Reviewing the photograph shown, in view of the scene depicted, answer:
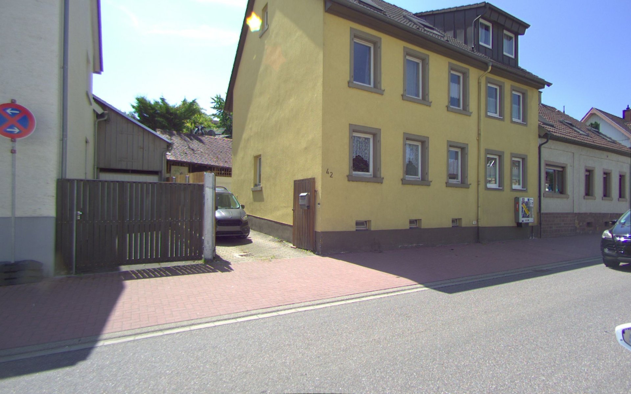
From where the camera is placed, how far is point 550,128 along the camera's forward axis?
49.5 feet

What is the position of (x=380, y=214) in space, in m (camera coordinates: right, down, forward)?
(1.96, 0.44, 10.13)

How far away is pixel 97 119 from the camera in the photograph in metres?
13.4

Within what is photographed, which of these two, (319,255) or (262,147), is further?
(262,147)

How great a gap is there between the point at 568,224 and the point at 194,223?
17819mm

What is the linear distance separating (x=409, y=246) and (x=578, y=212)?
12.6 m

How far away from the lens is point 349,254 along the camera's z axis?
29.4 ft

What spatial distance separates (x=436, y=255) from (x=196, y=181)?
685cm

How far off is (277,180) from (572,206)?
15.5 metres

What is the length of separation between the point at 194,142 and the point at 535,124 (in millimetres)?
18460

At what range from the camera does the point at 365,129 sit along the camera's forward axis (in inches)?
388

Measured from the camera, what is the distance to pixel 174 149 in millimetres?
18418

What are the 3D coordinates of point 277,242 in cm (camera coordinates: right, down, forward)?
(-130, 132, 1037)

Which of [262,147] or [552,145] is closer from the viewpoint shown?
[262,147]

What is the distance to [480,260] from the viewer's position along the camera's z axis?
8.69m

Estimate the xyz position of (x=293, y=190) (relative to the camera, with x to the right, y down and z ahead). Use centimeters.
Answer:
(-76, -26, 1003)

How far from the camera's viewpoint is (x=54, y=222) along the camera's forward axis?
20.1 feet

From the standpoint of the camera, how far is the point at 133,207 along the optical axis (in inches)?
266

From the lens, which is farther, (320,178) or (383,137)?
(383,137)

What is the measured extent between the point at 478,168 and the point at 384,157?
4.85 metres

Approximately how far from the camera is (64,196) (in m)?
6.16

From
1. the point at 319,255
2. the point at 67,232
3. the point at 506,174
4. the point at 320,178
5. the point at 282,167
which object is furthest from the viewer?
the point at 506,174

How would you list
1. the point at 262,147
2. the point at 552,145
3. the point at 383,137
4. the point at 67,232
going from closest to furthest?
1. the point at 67,232
2. the point at 383,137
3. the point at 262,147
4. the point at 552,145
